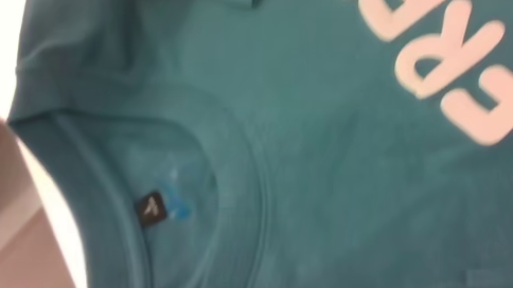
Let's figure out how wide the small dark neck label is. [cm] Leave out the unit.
1.5
